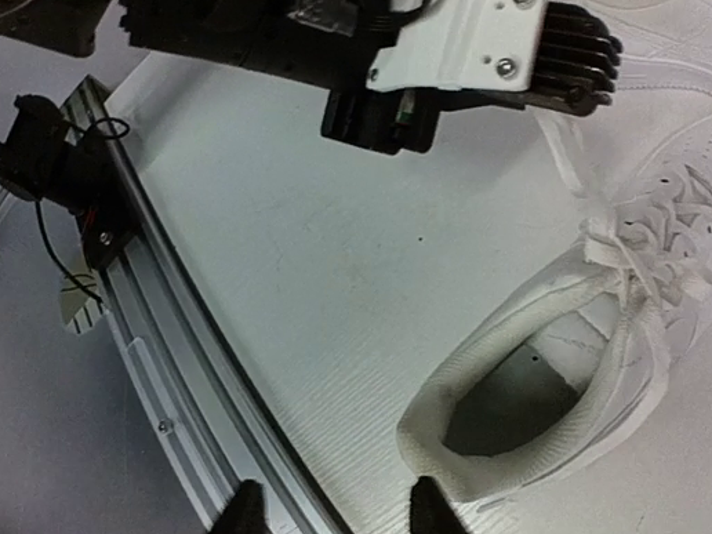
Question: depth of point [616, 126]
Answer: 29 centimeters

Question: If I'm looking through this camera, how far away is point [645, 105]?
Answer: 29 centimeters

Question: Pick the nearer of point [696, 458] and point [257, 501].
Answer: point [257, 501]

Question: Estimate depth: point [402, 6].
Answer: 17 centimeters

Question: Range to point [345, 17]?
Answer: 17 centimeters

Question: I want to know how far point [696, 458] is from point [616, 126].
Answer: 23 centimeters

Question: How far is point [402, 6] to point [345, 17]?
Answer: 2 centimeters

